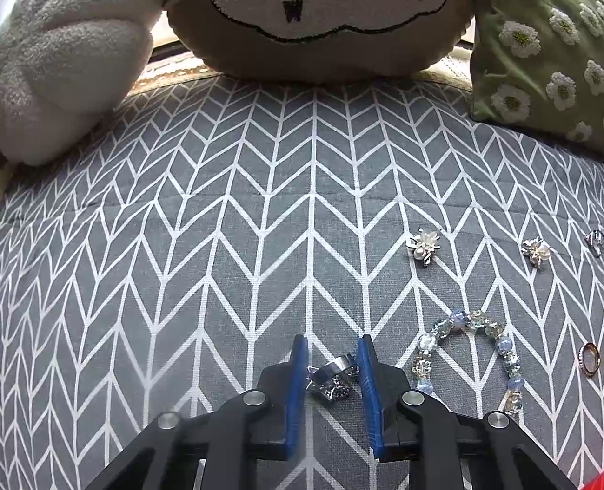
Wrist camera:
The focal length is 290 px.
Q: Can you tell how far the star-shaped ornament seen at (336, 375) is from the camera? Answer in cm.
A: 11.6 cm
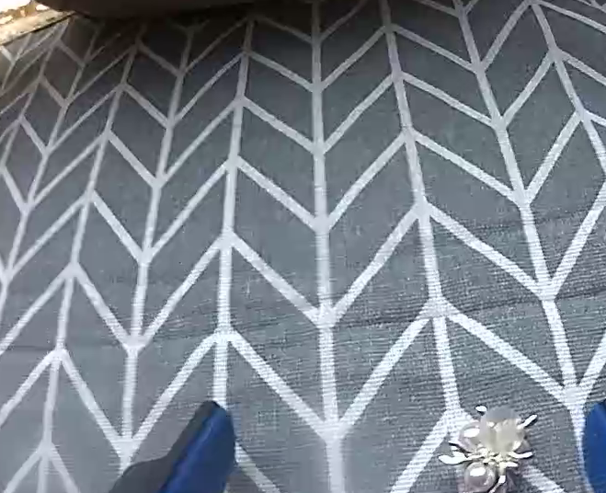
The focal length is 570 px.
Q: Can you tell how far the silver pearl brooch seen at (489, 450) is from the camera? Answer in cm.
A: 11.3 cm
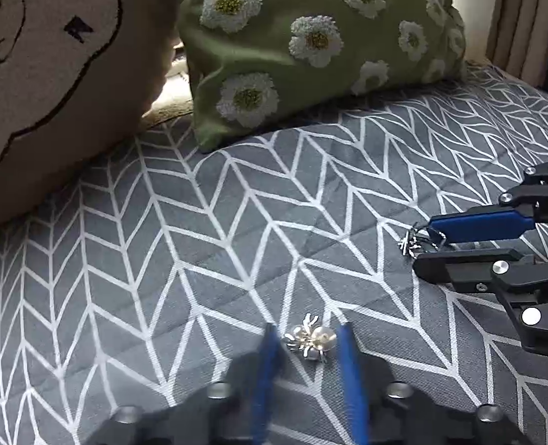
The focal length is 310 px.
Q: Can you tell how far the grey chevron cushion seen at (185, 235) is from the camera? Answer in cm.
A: 16.7 cm
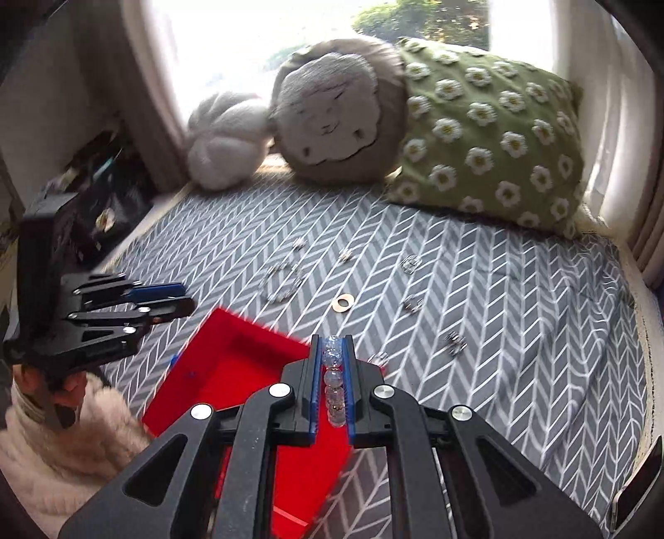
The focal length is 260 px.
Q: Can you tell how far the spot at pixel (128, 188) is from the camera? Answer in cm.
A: 63.2 cm
